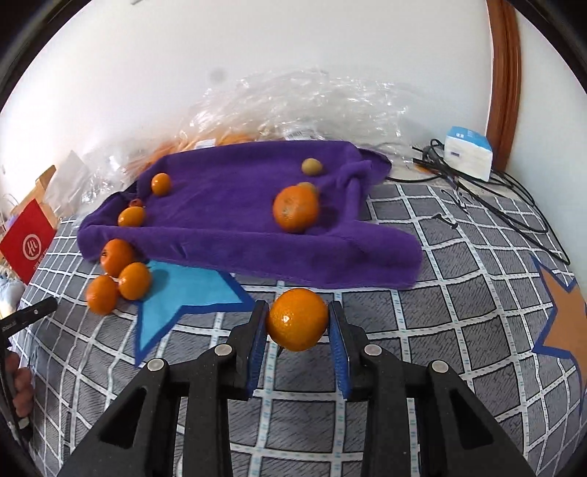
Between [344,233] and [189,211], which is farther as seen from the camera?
[189,211]

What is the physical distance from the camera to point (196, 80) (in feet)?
1.158

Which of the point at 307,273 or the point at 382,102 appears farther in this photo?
the point at 382,102

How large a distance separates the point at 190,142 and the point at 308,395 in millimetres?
458

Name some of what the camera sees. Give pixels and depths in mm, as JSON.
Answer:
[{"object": "blue star", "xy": [180, 290], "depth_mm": 174}, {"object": "tan fruit", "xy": [312, 167], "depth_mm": 268}, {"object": "larger tangerine", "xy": [295, 209], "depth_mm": 185}, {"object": "bedspread", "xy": [440, 294], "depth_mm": 144}, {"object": "white box", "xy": [468, 152], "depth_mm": 261}]

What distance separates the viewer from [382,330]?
0.443 ft

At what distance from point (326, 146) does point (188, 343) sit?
0.281 metres

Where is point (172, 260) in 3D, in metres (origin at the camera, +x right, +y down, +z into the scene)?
(-0.119, 0.010, 0.191)

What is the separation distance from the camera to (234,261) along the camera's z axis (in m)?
0.172

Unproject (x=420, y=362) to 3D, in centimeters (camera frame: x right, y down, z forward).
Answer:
(7.7, 7.1, 11.3)

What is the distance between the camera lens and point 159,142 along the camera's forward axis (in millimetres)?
377

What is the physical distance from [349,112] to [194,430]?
1.386 ft

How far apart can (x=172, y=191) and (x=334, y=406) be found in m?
0.331

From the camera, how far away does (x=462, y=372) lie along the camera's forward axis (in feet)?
0.327

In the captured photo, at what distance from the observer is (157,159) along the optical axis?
0.363 m

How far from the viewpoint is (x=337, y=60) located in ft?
1.045

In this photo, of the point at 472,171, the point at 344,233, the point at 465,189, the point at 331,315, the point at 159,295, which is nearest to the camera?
the point at 331,315

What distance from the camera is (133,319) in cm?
15.2
